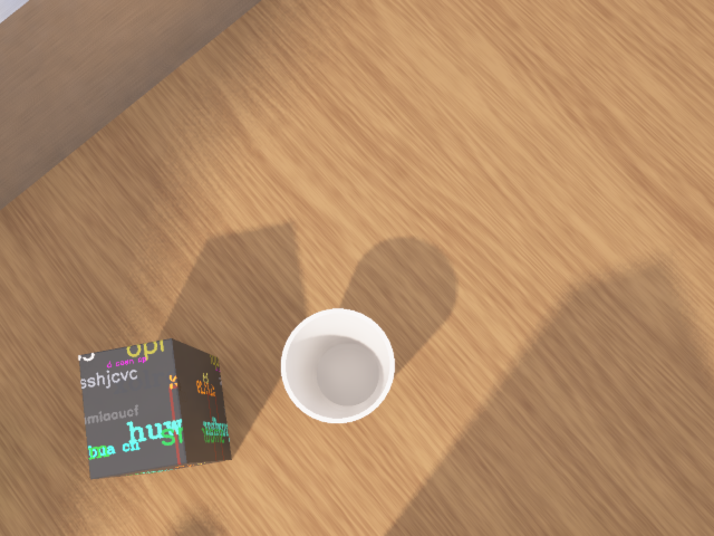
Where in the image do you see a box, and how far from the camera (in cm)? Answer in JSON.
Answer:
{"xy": [152, 409], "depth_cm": 50.7}

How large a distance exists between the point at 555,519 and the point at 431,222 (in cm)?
23.4

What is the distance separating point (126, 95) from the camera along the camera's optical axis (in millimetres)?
668

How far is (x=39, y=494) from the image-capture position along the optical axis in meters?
0.62

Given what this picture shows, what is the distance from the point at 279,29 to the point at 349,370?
290 mm

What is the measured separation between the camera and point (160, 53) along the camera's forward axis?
65.4 centimetres

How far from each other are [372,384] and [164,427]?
0.17 metres

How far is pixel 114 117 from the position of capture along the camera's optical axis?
0.68 meters

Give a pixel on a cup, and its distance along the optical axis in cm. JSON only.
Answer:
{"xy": [337, 365], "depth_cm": 62.0}

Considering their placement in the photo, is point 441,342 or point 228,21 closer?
point 441,342

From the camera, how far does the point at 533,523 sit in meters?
0.59

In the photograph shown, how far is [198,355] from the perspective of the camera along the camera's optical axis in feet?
1.88

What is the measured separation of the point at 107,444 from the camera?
0.51 metres

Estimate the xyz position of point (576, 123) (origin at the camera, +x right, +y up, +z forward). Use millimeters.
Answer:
(170, 112, 648)

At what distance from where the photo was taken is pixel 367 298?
633mm

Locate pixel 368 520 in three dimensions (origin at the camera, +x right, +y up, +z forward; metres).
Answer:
(0.008, -0.183, 0.599)

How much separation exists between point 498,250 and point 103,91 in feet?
1.09
